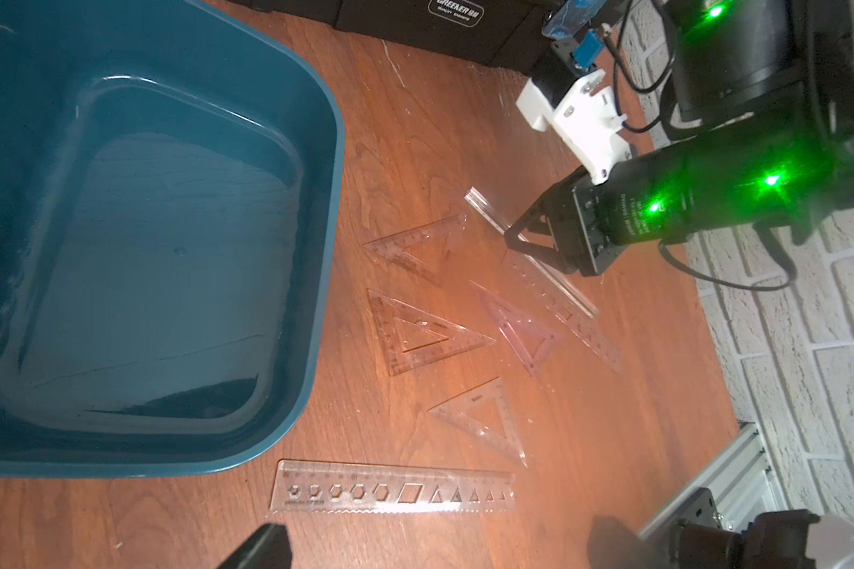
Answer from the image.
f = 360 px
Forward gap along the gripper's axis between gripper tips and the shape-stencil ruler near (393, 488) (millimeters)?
134 millimeters
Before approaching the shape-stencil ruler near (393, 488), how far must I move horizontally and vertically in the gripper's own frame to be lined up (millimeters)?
left 39 millimeters; down 146 millimeters
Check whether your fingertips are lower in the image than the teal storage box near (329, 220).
yes
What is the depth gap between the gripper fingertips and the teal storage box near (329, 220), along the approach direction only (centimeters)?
16.5 centimeters
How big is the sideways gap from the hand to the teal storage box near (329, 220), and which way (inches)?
left 2.8 inches
